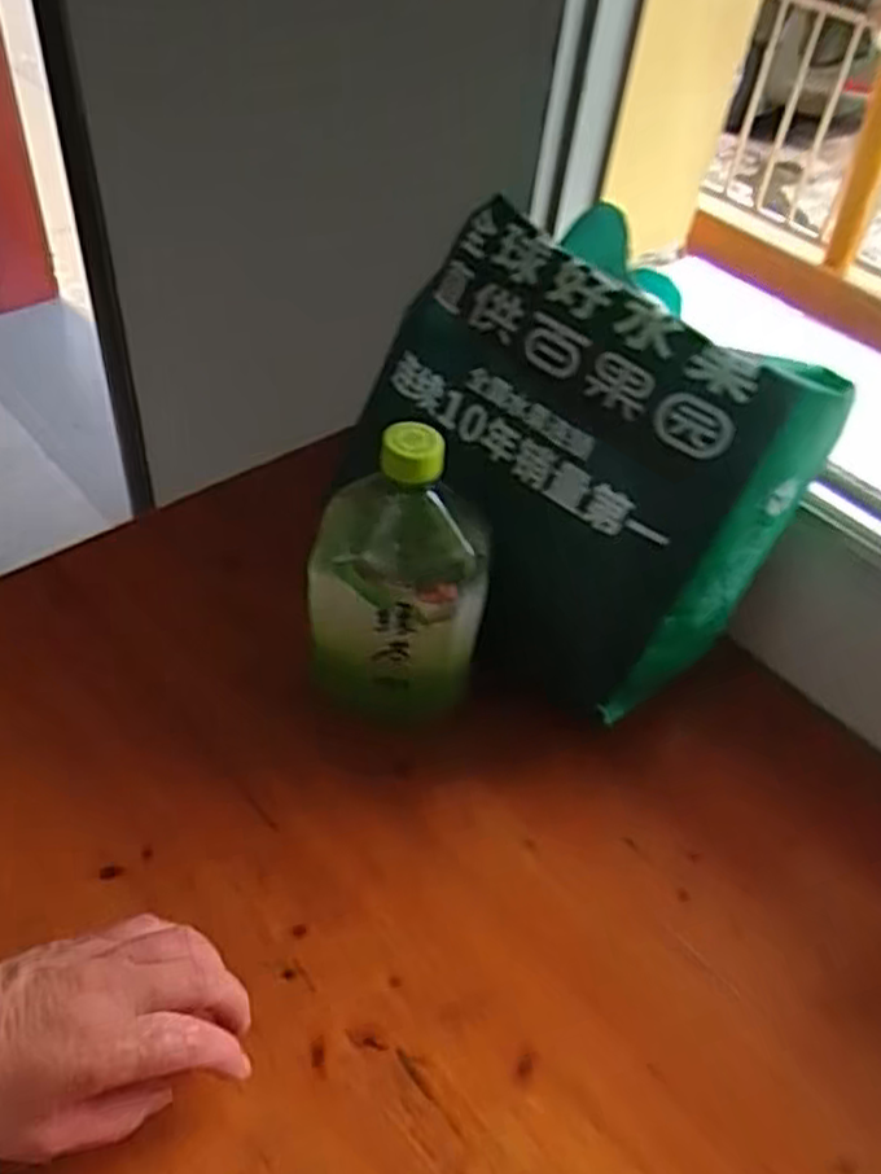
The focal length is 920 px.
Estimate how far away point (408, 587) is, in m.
0.514
